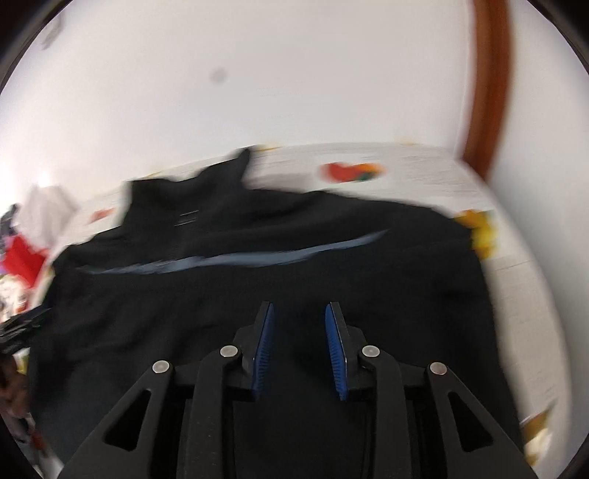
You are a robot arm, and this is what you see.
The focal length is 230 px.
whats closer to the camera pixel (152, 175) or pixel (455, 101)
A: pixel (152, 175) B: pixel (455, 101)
B
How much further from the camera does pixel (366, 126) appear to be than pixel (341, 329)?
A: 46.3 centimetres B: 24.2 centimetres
B
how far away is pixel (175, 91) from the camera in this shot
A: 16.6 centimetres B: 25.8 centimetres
B
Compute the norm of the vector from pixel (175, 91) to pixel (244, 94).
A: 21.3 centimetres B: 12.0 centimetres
B
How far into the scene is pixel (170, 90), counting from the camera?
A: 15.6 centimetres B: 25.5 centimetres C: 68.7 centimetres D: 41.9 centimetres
B
